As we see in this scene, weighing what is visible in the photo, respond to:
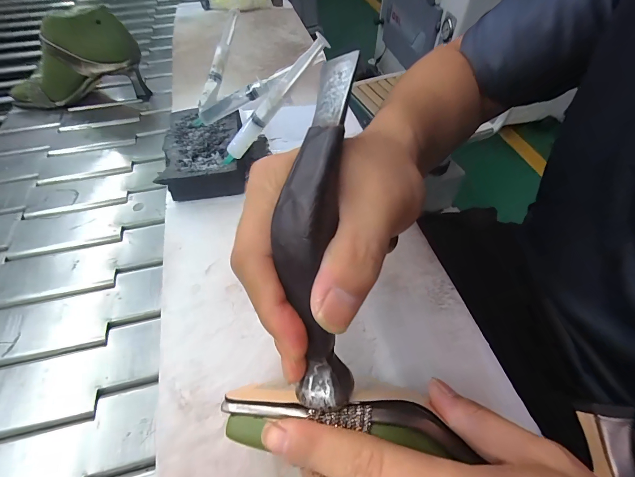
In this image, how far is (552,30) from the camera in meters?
0.243

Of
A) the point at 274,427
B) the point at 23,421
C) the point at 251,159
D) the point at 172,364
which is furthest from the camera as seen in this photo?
the point at 251,159

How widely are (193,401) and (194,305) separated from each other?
0.245 feet

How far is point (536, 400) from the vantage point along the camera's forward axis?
427 millimetres

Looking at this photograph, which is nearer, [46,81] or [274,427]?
[274,427]

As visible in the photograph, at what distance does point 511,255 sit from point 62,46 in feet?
2.510

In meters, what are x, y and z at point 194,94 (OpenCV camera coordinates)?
(-0.196, -0.228, 0.500)

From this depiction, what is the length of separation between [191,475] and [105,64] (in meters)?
0.588

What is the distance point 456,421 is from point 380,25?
81.24 inches

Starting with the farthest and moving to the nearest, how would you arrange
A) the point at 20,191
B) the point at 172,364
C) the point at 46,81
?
the point at 46,81, the point at 20,191, the point at 172,364

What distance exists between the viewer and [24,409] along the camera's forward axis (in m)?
0.270

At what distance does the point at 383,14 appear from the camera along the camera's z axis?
1.624 metres

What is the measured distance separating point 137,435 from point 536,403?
478 mm

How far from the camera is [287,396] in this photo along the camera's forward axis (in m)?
0.159

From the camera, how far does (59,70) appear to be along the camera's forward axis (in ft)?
1.648

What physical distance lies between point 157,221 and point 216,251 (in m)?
0.144

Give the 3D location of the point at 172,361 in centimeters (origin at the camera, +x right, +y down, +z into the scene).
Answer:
(-11.1, 9.4, 24.0)

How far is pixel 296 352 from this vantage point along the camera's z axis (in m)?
0.136

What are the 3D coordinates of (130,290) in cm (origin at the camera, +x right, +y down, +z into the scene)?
(-19.8, 5.5, 33.4)

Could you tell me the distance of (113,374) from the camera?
0.284m

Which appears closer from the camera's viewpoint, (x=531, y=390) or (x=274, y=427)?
(x=274, y=427)

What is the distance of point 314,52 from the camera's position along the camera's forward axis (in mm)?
258
